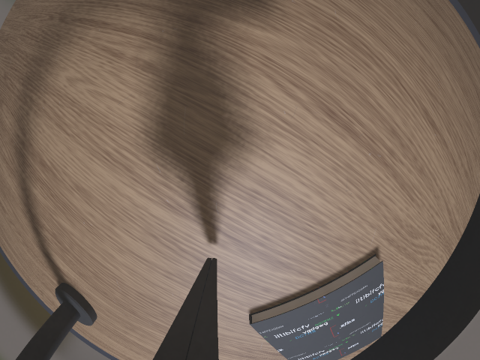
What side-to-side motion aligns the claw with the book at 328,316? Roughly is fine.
right by 0.13 meters
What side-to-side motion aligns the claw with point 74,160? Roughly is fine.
left by 0.15 meters
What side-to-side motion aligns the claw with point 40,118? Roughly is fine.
left by 0.23 meters
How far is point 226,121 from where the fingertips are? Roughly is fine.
about 0.11 meters
